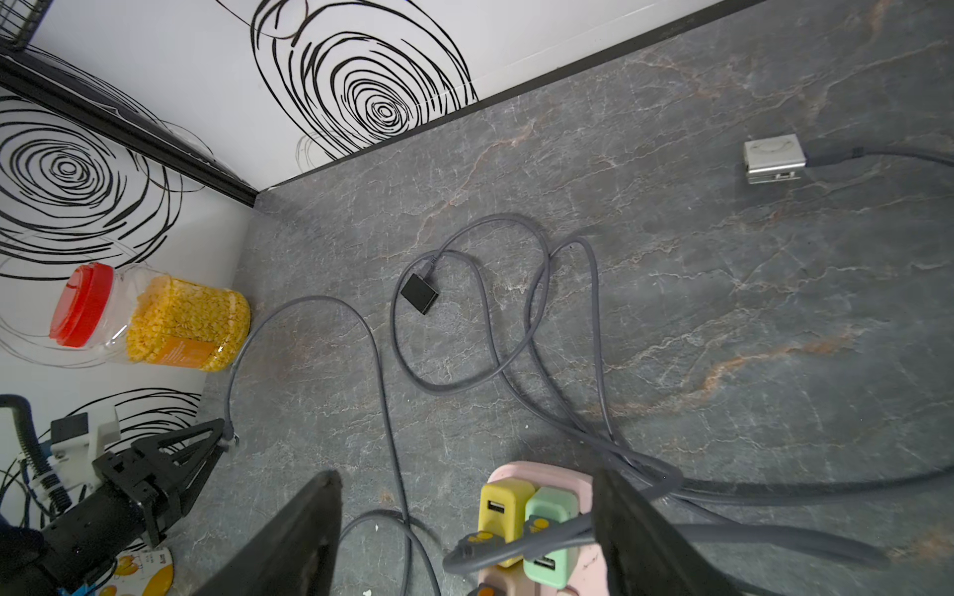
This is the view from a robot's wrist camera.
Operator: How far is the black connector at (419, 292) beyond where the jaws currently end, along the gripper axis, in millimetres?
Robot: 278 millimetres
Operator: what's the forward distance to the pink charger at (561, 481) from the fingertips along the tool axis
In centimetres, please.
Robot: 9.8 centimetres
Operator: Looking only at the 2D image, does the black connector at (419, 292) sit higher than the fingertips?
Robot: yes
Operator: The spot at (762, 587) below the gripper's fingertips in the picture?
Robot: yes
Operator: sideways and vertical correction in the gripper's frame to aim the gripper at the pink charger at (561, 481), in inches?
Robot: right: 2.6 inches / down: 5.1 inches
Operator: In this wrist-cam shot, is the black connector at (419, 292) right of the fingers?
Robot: no
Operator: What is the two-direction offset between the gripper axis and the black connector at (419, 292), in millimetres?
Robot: left: 58 millimetres / down: 77 millimetres
